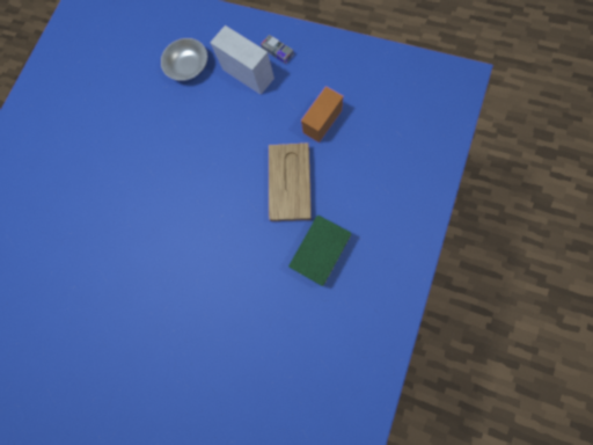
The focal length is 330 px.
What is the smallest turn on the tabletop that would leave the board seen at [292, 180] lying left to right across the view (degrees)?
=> approximately 89 degrees
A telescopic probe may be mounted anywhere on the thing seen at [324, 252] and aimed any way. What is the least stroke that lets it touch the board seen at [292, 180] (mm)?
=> approximately 8 millimetres
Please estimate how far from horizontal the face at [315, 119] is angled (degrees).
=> approximately 1 degree
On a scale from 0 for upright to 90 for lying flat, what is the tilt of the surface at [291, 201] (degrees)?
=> approximately 90 degrees
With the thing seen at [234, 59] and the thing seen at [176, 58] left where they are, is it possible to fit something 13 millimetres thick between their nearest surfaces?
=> yes
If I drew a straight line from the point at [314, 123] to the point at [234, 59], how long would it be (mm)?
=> approximately 174 millimetres
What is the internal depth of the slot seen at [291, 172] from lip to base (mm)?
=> approximately 6 millimetres
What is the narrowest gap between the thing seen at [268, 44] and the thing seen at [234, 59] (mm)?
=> approximately 36 millimetres
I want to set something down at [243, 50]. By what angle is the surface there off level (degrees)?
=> approximately 0 degrees
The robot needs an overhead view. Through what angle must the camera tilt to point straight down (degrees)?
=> approximately 13 degrees
